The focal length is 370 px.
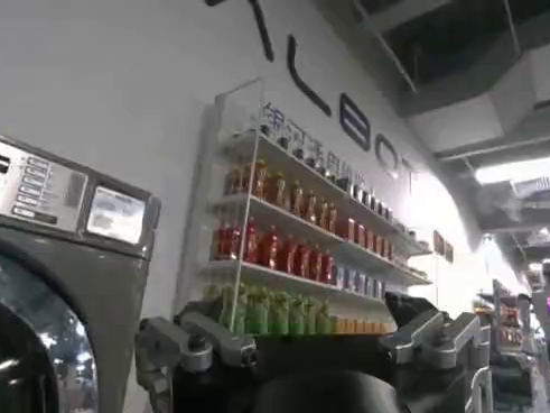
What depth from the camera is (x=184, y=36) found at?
6.596 feet

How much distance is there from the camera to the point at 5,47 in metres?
1.348

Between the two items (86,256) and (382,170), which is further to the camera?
(382,170)

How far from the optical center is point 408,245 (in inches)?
132.46

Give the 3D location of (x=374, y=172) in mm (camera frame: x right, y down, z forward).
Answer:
(998, -339, 3671)

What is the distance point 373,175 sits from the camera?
11.934ft

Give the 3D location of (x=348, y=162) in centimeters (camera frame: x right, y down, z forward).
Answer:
(65.8, -39.0, 327.2)

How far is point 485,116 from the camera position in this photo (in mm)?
4276

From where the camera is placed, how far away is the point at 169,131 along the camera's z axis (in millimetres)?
1847

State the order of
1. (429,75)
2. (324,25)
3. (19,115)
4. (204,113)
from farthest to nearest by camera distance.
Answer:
(429,75)
(324,25)
(204,113)
(19,115)

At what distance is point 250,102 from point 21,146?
157.4 cm

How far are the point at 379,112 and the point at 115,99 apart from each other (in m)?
3.041

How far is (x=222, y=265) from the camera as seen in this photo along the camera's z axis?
1.682 meters

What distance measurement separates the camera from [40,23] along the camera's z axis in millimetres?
1455

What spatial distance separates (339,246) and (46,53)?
5.834 ft

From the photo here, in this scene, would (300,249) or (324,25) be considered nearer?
(300,249)

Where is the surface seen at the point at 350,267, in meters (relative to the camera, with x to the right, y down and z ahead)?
(0.555, 0.449, 2.704)

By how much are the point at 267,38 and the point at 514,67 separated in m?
3.022

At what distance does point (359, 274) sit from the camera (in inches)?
109.56

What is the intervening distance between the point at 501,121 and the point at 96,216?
4.882 metres

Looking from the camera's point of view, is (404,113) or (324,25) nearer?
(324,25)

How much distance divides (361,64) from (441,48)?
1.495 m

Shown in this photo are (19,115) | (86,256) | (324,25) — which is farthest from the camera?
(324,25)
